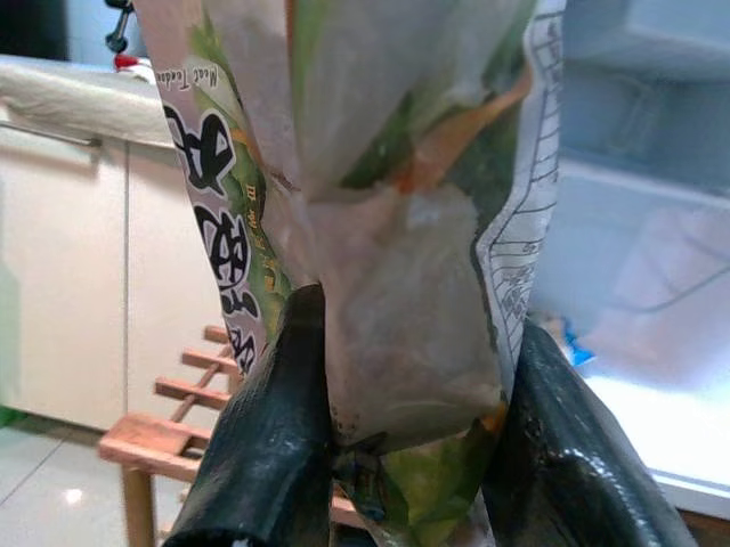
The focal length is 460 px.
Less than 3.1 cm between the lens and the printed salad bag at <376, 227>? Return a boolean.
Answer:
false
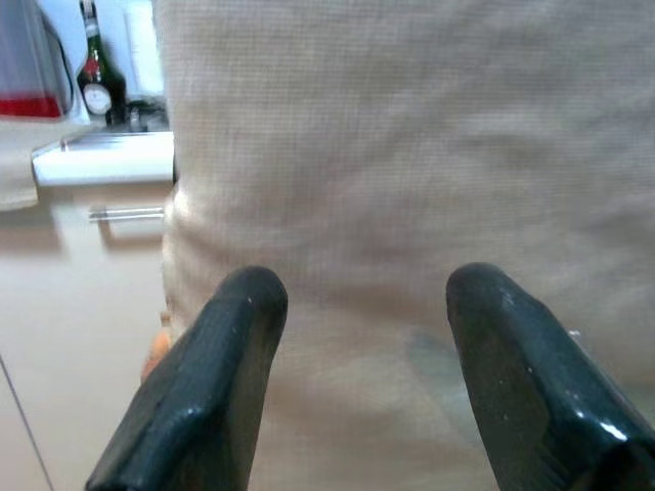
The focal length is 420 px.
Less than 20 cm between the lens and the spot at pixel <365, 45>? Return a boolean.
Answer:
true
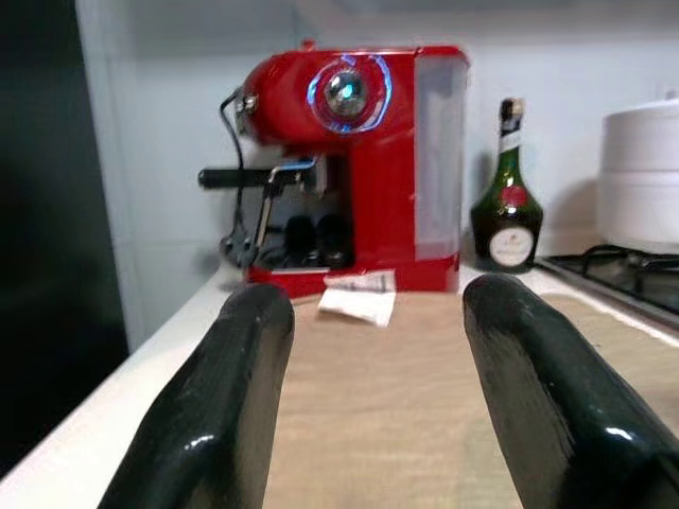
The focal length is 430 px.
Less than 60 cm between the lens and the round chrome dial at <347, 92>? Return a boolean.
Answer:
true
